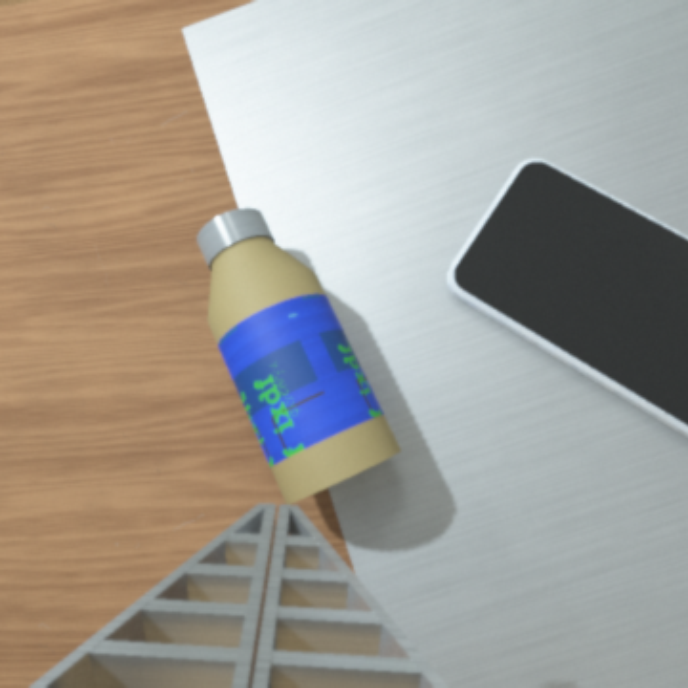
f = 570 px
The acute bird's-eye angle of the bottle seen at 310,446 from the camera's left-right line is 65°.
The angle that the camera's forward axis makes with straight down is 11°.
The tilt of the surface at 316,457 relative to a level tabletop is 10°.
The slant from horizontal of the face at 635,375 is 0°.
